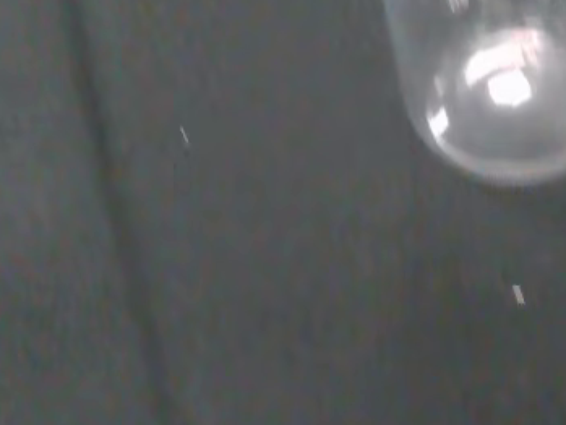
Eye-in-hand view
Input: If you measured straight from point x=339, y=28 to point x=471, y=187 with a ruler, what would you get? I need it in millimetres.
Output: Roughly 58mm.
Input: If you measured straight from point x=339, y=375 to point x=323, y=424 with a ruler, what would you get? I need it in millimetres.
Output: Roughly 11mm.
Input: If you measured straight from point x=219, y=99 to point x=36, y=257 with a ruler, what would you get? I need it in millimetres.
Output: Roughly 58mm.
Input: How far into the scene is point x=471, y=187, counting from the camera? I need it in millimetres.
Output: Depth: 220mm.
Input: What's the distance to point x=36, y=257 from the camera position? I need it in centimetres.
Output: That's 23.5cm.
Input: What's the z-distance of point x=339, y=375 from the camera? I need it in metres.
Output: The depth is 0.204m.
